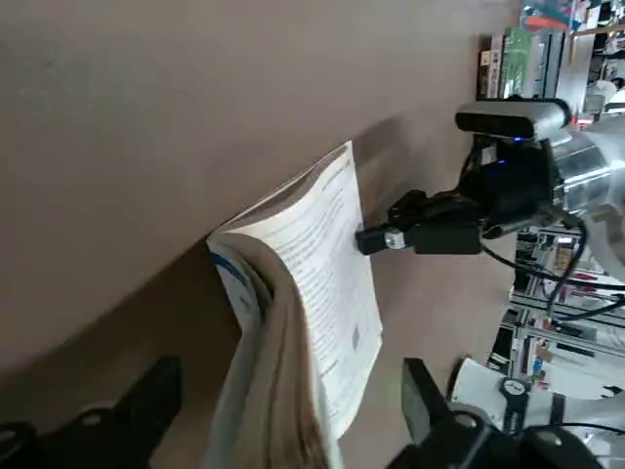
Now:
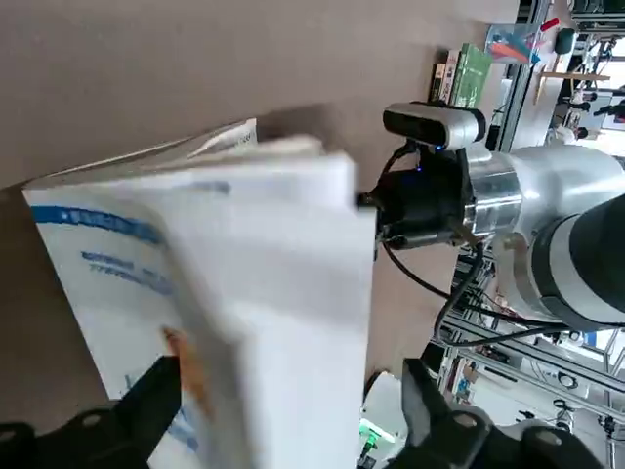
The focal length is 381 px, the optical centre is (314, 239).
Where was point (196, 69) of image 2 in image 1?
[308, 111]
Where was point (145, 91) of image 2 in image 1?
[277, 138]
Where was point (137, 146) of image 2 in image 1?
[275, 185]
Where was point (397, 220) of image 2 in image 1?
[492, 212]
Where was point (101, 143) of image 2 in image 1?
[253, 188]
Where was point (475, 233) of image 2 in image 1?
[569, 211]
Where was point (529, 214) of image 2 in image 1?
[619, 184]
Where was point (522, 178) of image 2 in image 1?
[606, 150]
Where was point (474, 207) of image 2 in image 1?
[562, 187]
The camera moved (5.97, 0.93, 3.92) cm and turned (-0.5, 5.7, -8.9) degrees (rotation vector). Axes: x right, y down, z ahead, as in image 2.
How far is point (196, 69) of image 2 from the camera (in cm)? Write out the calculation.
Same point in image 1: (308, 111)
Lens distortion: small
With the camera's turn undone = (308, 111) rotated by (0.5, -5.7, 8.9) degrees = (290, 104)
Shift in x = 290 - 196 = 94 px
Pixels from centre = 290 - 314 = -24 px
Depth = (focal length * move right - pixels from centre * move ahead) / shift = (381 * 5.97 - (-24) * 3.92) / 94 = (2274.57 - (-94.08)) / 94 = 2368.65 / 94 = 25.2 cm
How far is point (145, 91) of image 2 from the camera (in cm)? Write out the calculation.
Same point in image 1: (277, 138)
Lens distortion: small
With the camera's turn undone = (277, 138) rotated by (0.5, -5.7, 8.9) degrees = (255, 126)
Shift in x = 255 - 145 = 110 px
Pixels from centre = 255 - 314 = -59 px
Depth = (focal length * move right - pixels from centre * move ahead) / shift = (381 * 5.97 - (-59) * 3.92) / 110 = (2274.57 - (-231.28)) / 110 = 2505.85 / 110 = 22.8 cm
